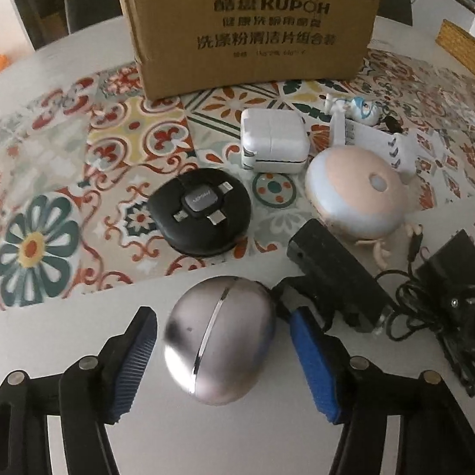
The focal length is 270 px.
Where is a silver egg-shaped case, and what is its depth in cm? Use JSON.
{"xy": [220, 340], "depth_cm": 9.9}
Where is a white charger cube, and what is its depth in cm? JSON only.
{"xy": [272, 140], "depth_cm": 15.4}
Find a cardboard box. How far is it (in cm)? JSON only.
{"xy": [248, 24], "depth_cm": 16.5}
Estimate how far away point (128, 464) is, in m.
0.105
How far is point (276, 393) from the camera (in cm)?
12.3
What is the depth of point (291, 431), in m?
0.113
